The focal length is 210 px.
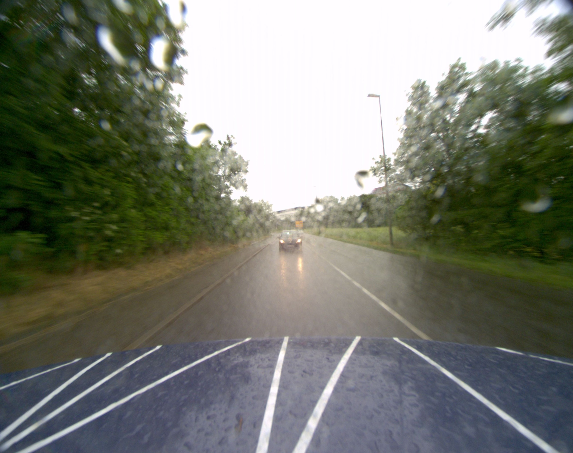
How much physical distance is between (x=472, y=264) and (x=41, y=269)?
13.2 m

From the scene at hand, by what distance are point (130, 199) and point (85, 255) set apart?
2.46 meters

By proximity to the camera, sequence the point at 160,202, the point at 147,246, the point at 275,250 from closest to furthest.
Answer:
the point at 147,246, the point at 160,202, the point at 275,250

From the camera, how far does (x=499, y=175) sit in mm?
9223

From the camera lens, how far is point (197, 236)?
43.7ft

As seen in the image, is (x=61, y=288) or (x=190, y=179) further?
(x=190, y=179)

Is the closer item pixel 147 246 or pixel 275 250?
pixel 147 246

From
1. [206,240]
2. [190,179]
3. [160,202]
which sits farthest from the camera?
[206,240]

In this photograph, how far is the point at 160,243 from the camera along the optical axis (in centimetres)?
820

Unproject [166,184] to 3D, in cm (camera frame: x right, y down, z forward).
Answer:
(-495, -174, 884)

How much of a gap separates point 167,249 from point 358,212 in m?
55.5

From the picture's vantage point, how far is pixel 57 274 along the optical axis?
5.07 metres

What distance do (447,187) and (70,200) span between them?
1557 cm

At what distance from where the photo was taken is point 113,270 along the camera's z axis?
6.51 m

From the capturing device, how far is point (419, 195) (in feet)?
36.3

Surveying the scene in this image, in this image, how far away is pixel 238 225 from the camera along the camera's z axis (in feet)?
75.2

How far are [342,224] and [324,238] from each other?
3742 centimetres

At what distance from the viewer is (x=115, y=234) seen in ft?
19.8

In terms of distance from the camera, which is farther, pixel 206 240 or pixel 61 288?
pixel 206 240

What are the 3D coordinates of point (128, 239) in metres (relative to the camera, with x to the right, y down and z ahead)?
(-5.22, 0.44, 7.02)

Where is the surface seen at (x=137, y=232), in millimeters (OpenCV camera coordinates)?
(-5243, 220, 7495)

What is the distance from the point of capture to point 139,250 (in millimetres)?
6759

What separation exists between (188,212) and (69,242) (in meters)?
6.16
